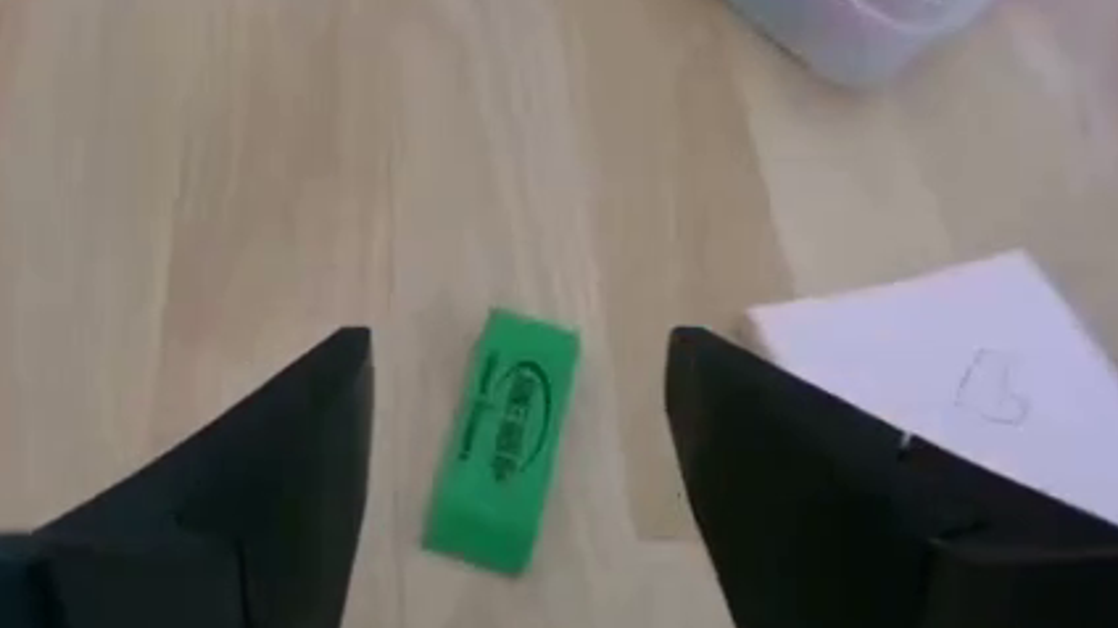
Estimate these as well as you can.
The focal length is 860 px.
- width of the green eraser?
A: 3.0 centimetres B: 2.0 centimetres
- B
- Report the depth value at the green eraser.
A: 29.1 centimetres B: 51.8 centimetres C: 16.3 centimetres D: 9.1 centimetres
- C
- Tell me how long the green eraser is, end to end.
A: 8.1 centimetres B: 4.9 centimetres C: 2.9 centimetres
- B
